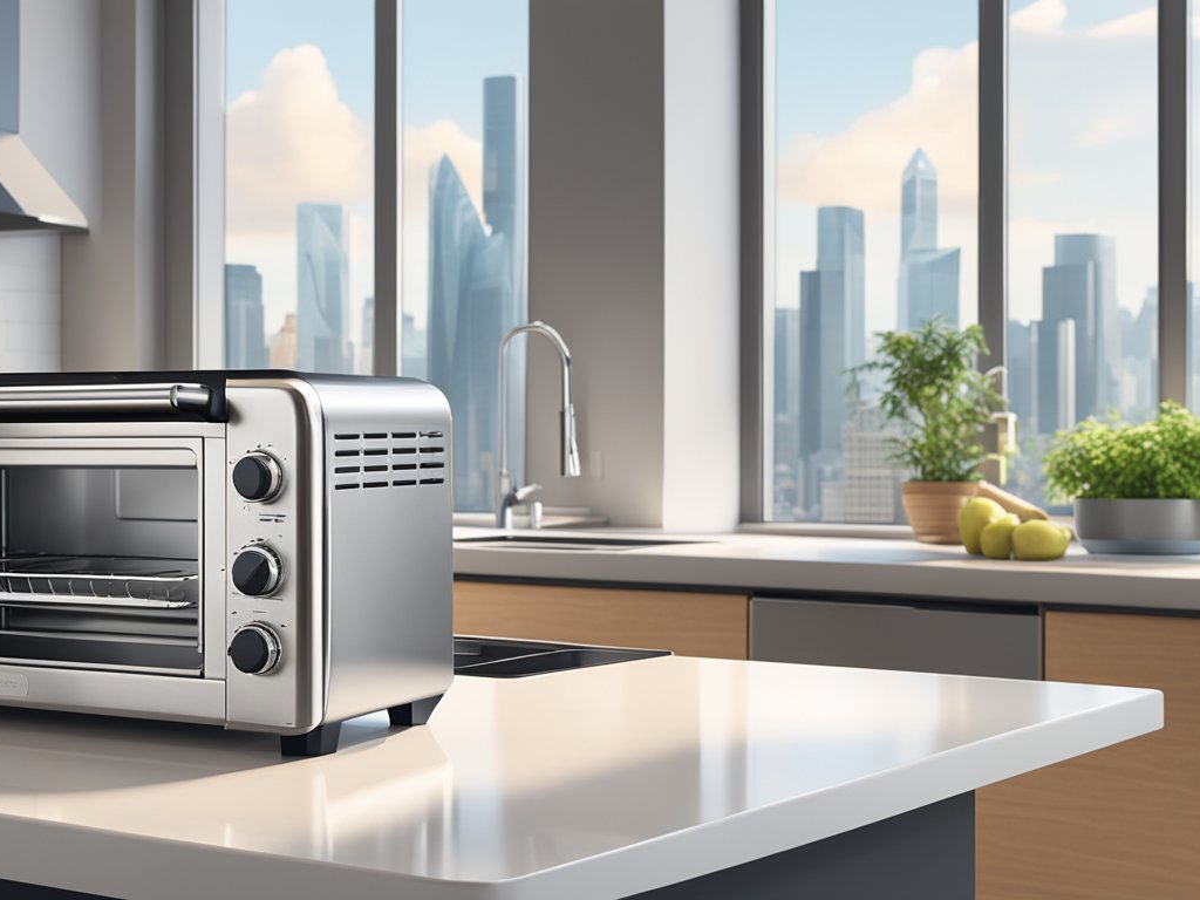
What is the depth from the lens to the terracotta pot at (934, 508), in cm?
353.3
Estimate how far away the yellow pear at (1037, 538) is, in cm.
302.1
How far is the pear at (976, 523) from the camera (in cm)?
316.0
